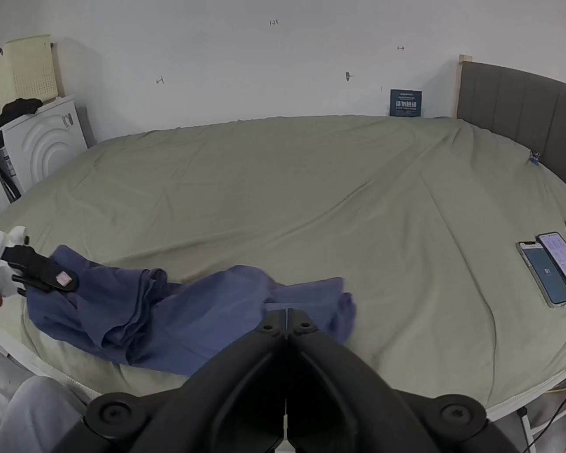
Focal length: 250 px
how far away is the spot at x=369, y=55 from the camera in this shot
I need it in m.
0.950m.

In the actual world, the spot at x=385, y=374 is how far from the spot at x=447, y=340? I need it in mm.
I get 89mm.

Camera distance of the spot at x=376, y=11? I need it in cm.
Roughly 80.8cm.

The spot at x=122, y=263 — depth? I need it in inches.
14.4in or so.

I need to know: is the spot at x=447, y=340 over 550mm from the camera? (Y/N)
N

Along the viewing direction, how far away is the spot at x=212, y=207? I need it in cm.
The depth is 48.3cm.

